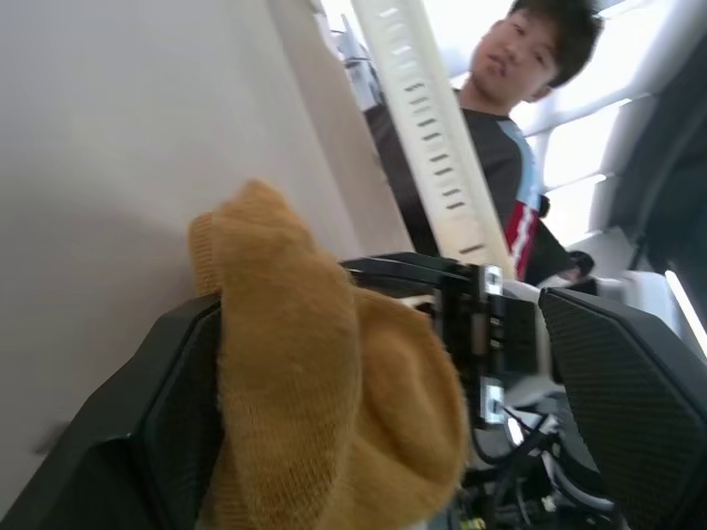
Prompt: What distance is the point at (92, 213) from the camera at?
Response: approximately 9.4 cm

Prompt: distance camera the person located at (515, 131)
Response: approximately 91.2 cm

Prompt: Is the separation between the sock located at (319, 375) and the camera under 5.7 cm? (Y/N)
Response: N

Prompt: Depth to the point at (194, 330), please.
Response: approximately 7.7 cm

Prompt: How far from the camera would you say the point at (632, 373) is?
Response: approximately 6.8 cm

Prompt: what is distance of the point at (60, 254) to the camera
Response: approximately 8.3 cm

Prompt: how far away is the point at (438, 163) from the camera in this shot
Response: approximately 32.3 cm

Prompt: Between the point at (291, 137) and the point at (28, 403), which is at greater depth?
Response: the point at (291, 137)

